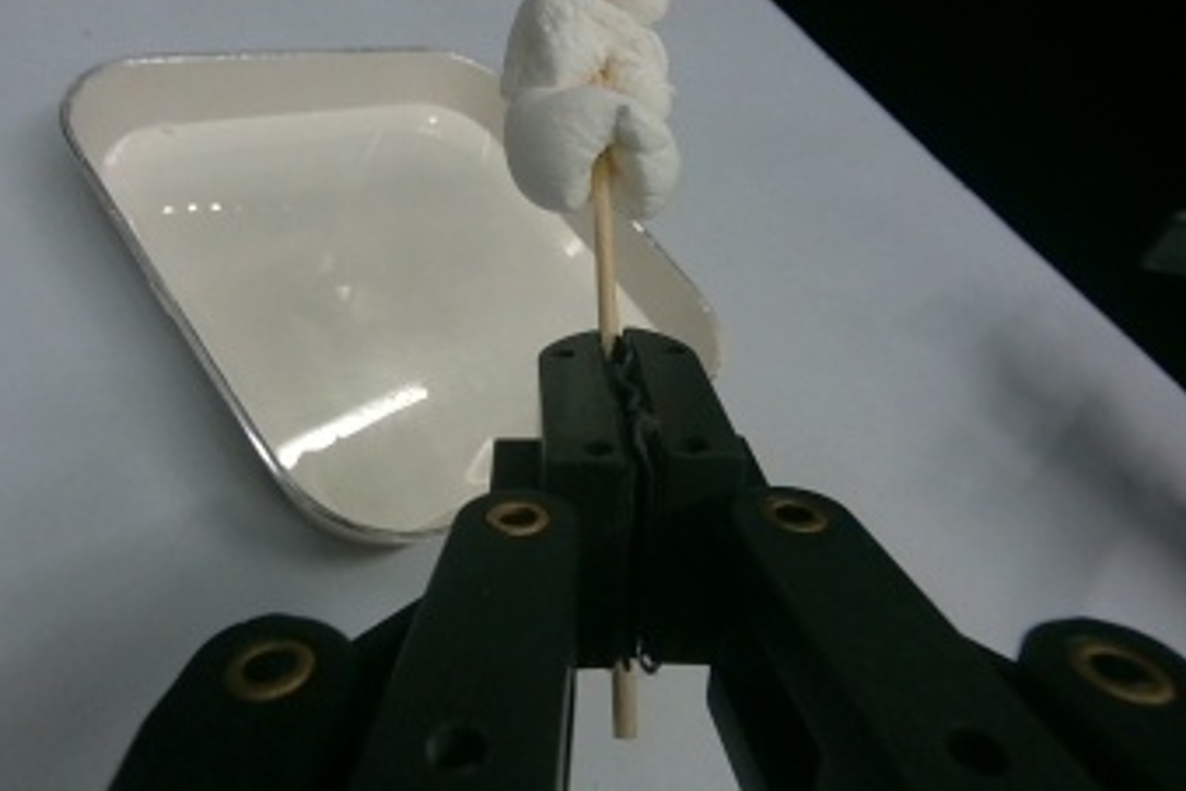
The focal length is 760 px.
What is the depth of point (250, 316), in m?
0.189
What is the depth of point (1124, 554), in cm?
31.0
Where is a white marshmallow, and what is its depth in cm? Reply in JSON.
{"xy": [568, 124], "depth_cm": 9.8}
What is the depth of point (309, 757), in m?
0.049
